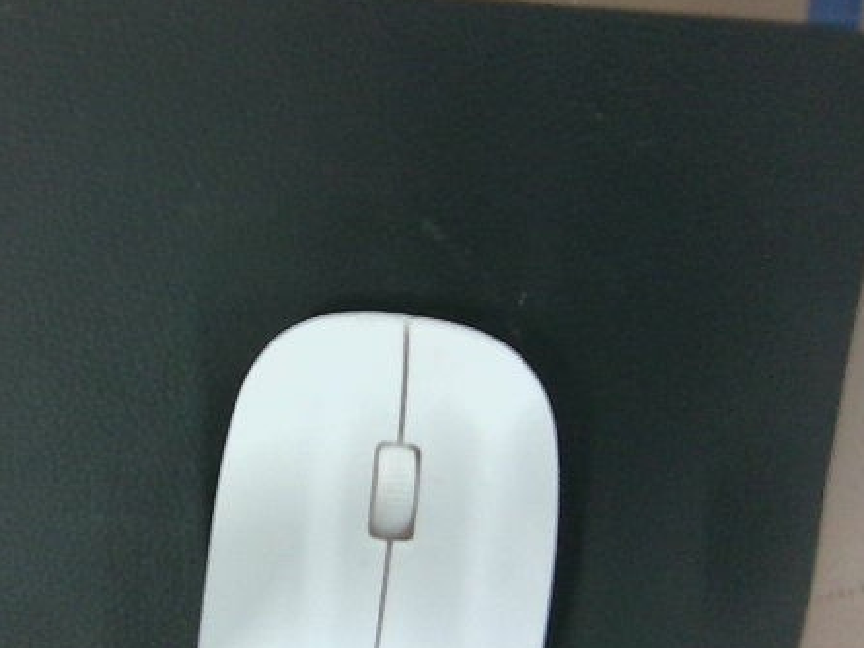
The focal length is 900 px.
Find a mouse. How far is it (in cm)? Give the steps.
Position in the image: (380, 565)
Edges: (207, 561), (549, 600)
Apparent size = √((549 − 207)² + (600 − 561)²) = 344 px
Actual size ≈ 5.8 cm
Distance = focal length × actual size / apparent size = 900 × 5.8 / 344 = 15.2 cm
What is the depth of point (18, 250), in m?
0.157
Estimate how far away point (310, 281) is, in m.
0.161
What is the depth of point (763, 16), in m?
0.156
